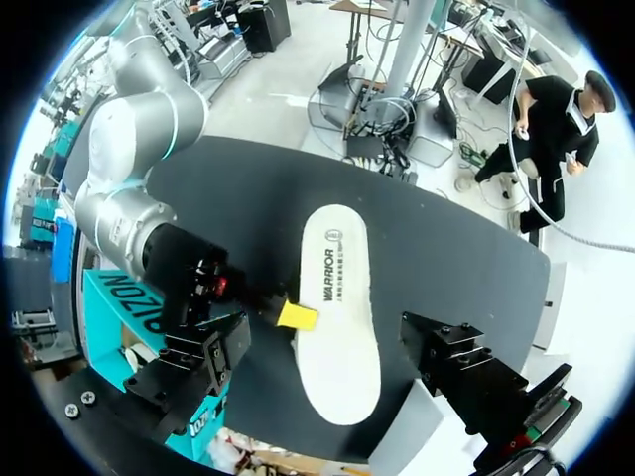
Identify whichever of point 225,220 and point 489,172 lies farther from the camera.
Point 489,172
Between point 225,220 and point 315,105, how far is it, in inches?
33.2 in
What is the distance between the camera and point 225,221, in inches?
15.1 in
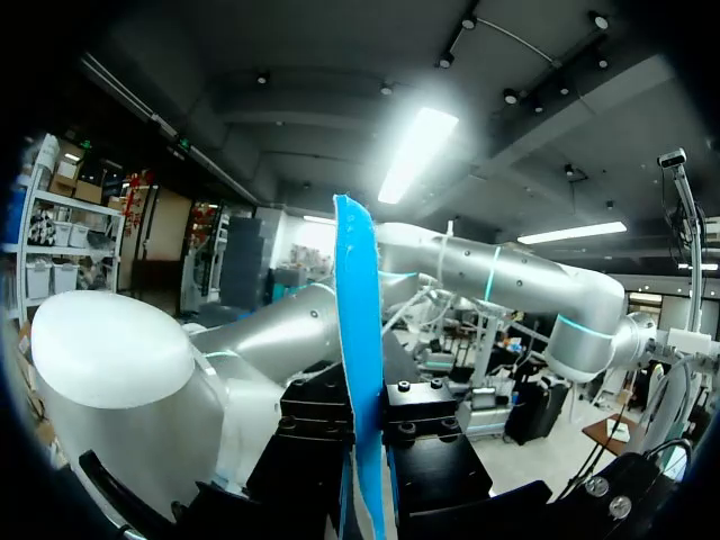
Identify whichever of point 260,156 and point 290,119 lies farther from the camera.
Point 260,156
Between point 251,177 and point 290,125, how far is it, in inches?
57.7 in
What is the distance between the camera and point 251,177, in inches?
136.1 in
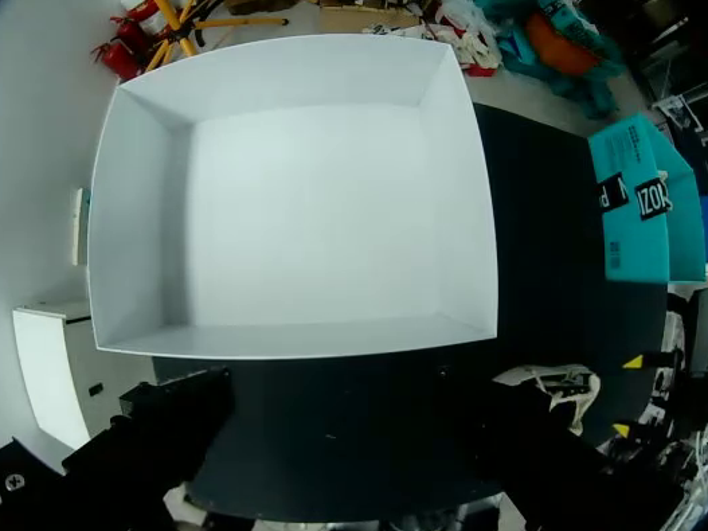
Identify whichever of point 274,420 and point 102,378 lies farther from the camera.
Point 102,378
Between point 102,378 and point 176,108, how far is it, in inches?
66.7 in
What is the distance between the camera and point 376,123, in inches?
13.8 in
